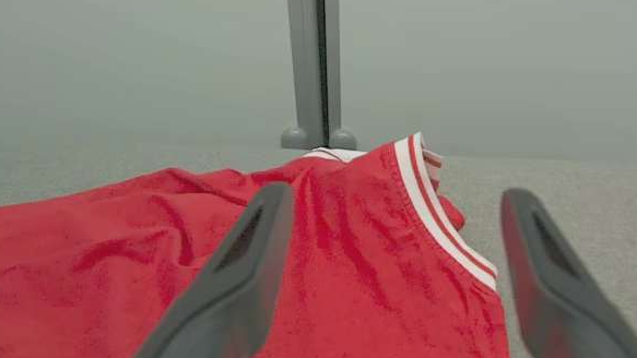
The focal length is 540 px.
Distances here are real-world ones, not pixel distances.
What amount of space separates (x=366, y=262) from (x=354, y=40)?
1.544 feet

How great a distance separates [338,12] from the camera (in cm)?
70.1

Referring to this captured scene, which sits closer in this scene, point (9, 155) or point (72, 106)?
point (9, 155)

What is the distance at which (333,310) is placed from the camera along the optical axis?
0.957 feet

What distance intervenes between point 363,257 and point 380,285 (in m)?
0.021

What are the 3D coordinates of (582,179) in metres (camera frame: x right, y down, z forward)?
(0.224, 0.000, 0.429)

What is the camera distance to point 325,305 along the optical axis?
29.6 cm

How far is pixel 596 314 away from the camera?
0.243 feet

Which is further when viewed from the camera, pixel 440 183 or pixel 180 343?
pixel 440 183

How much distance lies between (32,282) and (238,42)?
1.604 feet

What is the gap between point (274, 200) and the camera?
0.103m

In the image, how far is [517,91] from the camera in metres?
0.698

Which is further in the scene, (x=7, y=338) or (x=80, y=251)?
(x=80, y=251)

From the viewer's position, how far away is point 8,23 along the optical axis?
31.50 inches

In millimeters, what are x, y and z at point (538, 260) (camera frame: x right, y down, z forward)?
(37, 14, 86)

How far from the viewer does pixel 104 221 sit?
35.9 centimetres

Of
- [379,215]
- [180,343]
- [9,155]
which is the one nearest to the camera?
[180,343]

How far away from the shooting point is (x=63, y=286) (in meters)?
0.318

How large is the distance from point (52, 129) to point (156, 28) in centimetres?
24.5

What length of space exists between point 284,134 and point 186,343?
73.2 cm

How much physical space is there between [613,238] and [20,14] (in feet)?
2.608

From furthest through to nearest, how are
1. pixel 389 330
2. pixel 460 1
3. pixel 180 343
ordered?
pixel 460 1
pixel 389 330
pixel 180 343

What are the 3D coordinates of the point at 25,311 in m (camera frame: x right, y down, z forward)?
(-0.154, 0.070, 0.310)
